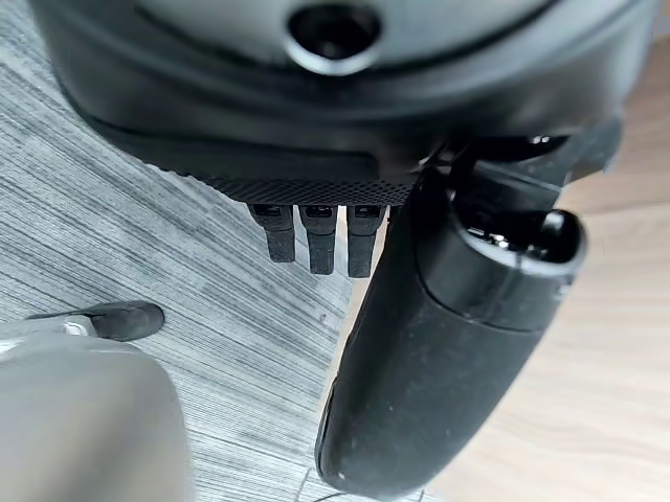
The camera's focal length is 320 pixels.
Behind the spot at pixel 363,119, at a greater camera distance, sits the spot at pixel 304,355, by 69cm.
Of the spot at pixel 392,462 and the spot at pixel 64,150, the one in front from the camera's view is the spot at pixel 392,462.
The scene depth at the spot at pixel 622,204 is 40cm.
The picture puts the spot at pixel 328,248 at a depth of 17cm.
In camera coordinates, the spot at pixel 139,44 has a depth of 4cm.
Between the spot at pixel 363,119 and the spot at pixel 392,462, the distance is 8cm.
